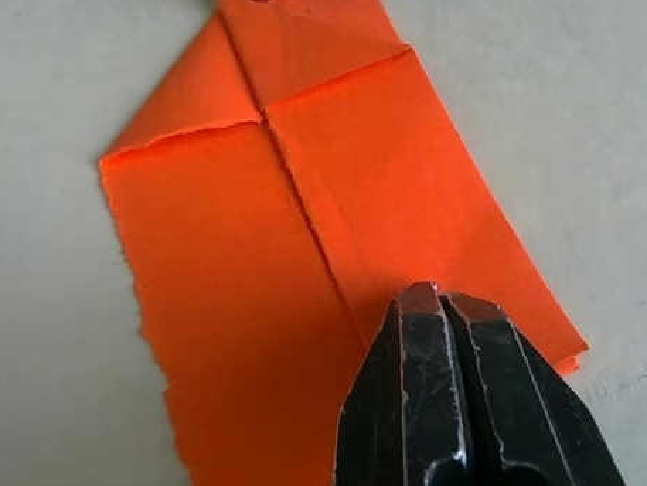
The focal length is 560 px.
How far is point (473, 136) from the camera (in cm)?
12.3
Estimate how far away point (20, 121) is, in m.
0.12
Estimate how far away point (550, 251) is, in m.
0.11
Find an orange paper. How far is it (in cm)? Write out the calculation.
Location: (295, 179)
Edges: (136, 285), (452, 126)
Apparent size = sqrt((452 - 136)^2 + (285 - 126)^2) = 354 px
Real size: about 7.4 cm
Distance = focal length * real size / apparent size = 560 * 7.4 / 354 = 11.7 cm
